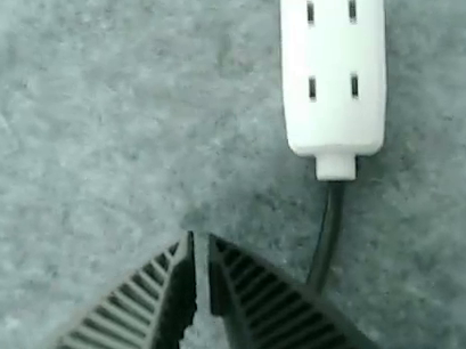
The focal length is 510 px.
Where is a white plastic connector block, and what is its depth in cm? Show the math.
Location: (332, 19)
Opposite edges: (283, 81), (386, 78)
Size in the image = √((386 − 283)² + (81 − 78)²) = 103 px
Actual size ≈ 2.9 cm
Depth = focal length × actual size ÷ size in the image = 510 × 2.9 ÷ 103 = 14.4 cm
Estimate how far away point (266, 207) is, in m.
0.162
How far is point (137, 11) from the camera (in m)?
0.183
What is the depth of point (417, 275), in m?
0.153
